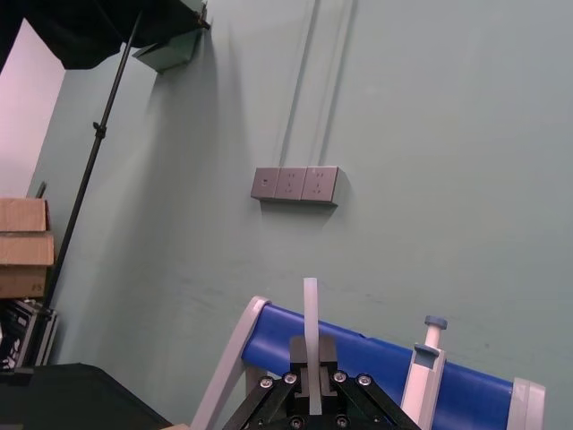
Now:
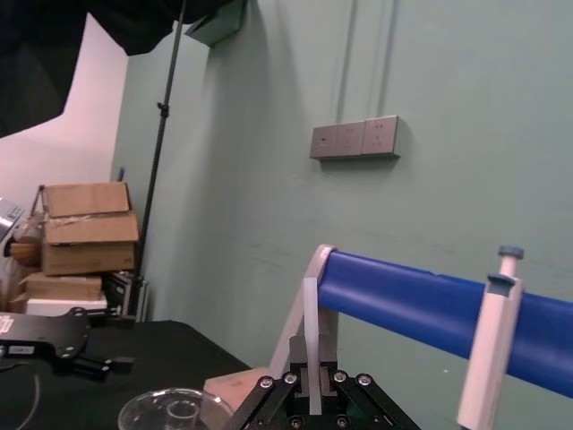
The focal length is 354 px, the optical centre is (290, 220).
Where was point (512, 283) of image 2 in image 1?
[436, 354]
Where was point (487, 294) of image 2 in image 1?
[414, 364]
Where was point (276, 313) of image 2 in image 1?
[201, 356]
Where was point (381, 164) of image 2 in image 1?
[320, 211]
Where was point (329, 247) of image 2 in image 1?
[262, 300]
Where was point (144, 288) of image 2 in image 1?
[52, 321]
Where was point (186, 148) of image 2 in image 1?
[121, 171]
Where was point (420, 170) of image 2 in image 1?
[355, 221]
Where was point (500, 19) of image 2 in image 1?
[431, 94]
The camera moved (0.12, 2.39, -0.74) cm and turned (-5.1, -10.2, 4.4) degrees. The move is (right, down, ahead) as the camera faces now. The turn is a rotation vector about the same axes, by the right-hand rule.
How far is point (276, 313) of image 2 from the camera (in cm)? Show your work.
Same point in image 1: (201, 356)
Lens distortion: small
Without the rotation = (201, 356) rotated by (5.1, 10.2, -4.4) degrees = (276, 322)
Parallax in y = 322 - 313 = 9 px, too small to triangulate
Depth by eye: about 107.3 cm
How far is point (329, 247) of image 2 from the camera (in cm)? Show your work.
Same point in image 1: (262, 300)
Lens distortion: small
Without the rotation = (262, 300) rotated by (5.1, 10.2, -4.4) degrees = (330, 267)
Parallax in y = 267 - 247 = 20 px
Pixels from centre = 267 - 220 = 47 px
Depth = (focal length * move down - pixels from centre * move ahead) / parallax = (354 * 2.39 - 47 * (-0.74)) / 20 = (846.06 - (-34.78)) / 20 = 880.84 / 20 = 44.0 cm
